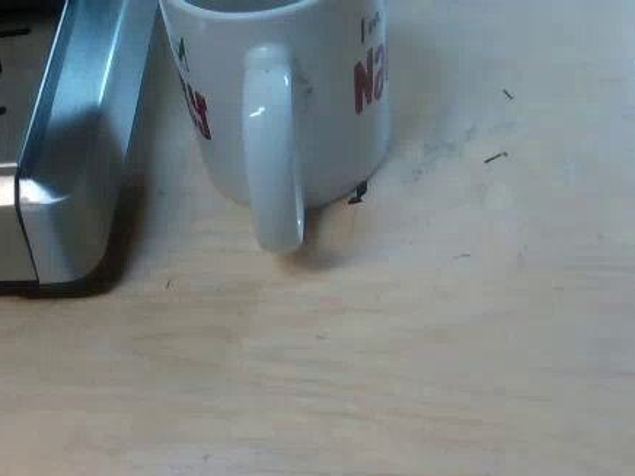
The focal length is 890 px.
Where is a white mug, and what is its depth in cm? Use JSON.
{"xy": [296, 73], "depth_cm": 30.6}
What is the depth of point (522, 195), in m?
0.35
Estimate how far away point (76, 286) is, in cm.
37.1
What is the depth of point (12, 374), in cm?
35.2
